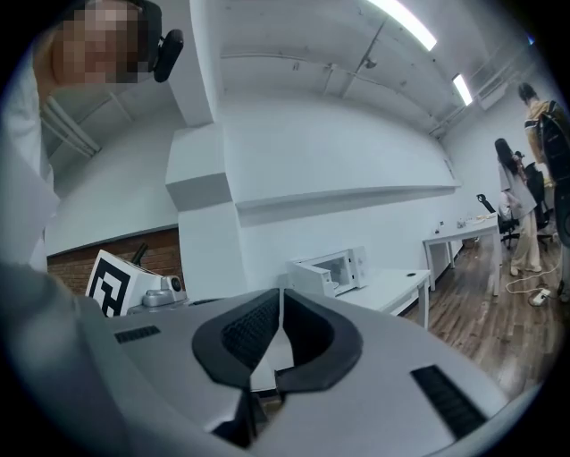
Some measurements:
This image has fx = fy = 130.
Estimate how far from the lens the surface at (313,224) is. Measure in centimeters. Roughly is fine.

113 centimeters

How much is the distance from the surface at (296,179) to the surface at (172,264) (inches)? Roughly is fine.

47 inches

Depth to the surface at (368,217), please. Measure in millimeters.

1248 millimeters

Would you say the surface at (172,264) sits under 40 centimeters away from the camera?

no

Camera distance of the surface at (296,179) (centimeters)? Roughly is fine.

102 centimeters

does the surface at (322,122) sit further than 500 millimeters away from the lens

yes

